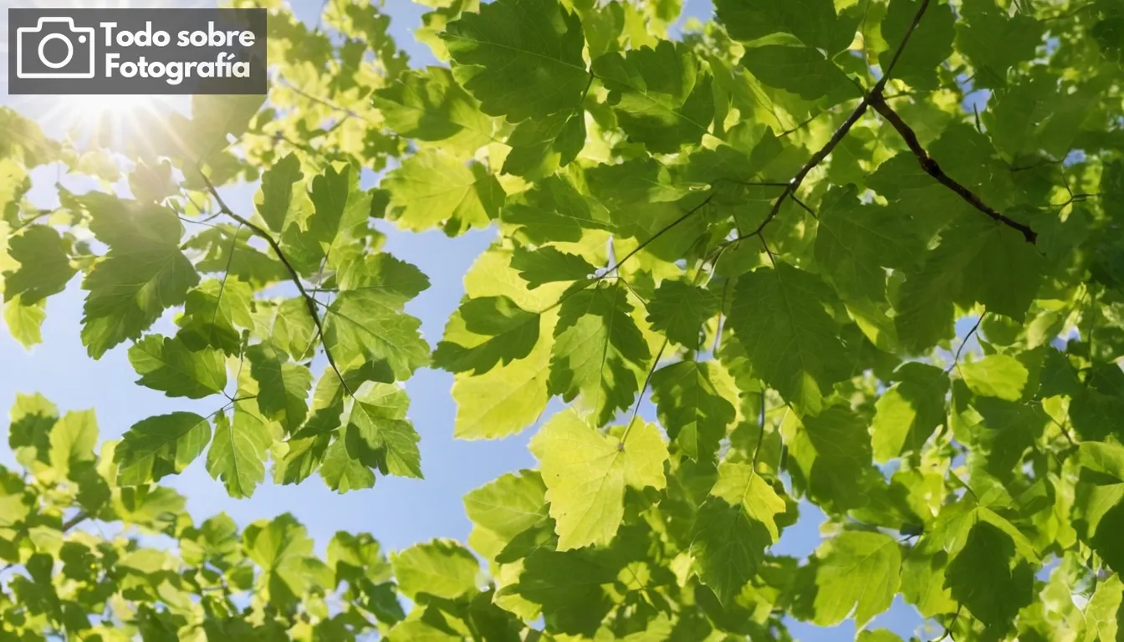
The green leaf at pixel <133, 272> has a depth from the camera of 481 mm.
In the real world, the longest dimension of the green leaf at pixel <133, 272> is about 86 mm.
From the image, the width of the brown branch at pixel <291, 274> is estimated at 4 mm.
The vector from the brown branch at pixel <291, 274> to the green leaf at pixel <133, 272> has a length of 83 mm.
